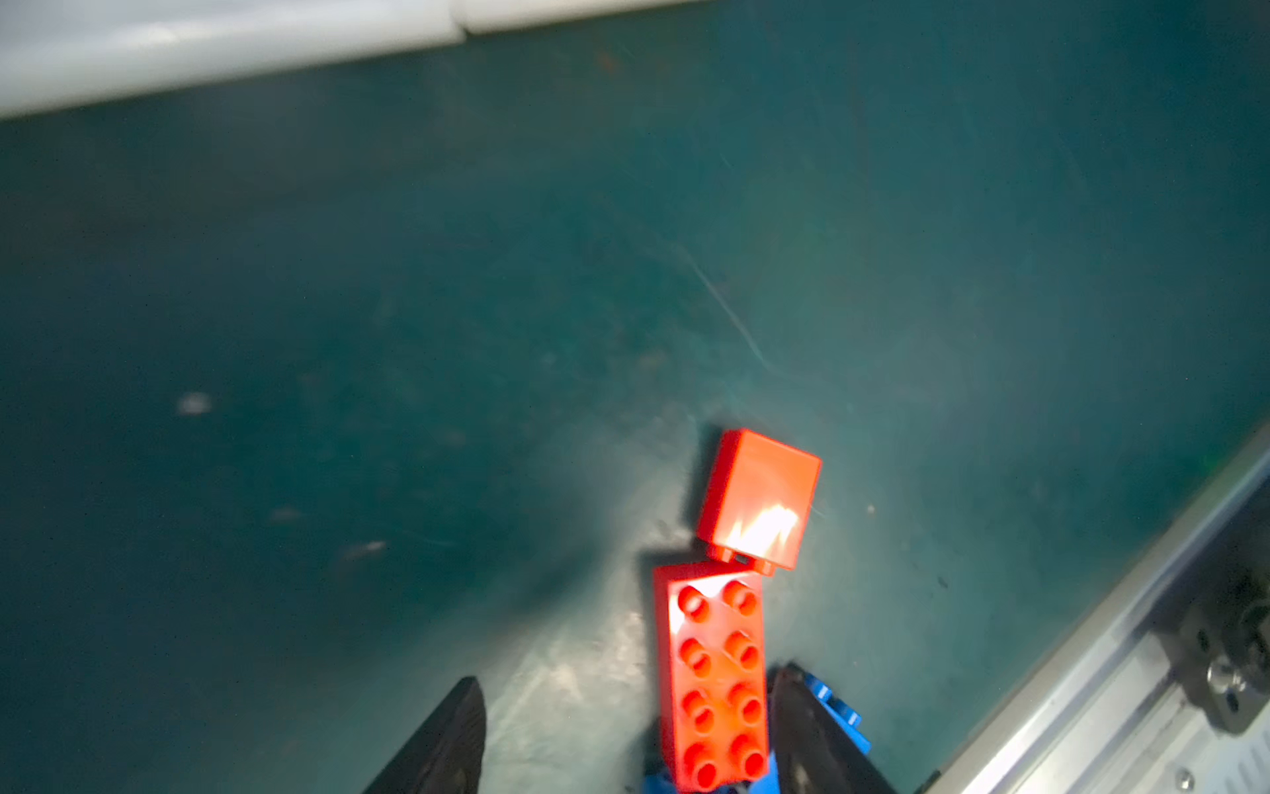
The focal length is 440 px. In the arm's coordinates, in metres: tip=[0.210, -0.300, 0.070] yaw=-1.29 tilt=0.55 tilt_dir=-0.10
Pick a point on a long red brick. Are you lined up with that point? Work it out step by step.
Long red brick: pixel (714, 680)
Where the gripper would land: (591, 576)
Gap right in the picture ≈ 0.037 m
Gap up in the picture ≈ -0.028 m
Picture right, in the arm's axes = (cos(yaw), sin(yaw)) = (cos(-1.29), sin(-1.29)) = (0.277, -0.961)
Picture up, in the arm's axes = (-sin(yaw), cos(yaw)) = (0.961, 0.277)
Move = gap right * picture right + gap up * picture up = 0.037 * (0.277, -0.961) + (-0.028) * (0.961, 0.277) = (-0.017, -0.043) m
Target = tip + move = (0.210, -0.300) + (-0.017, -0.043) = (0.193, -0.343) m
Distance to move = sqrt((-0.017)^2 + (-0.043)^2) = 0.046 m
Lined up (within 0.02 m)? 0.046 >= 0.02, so no
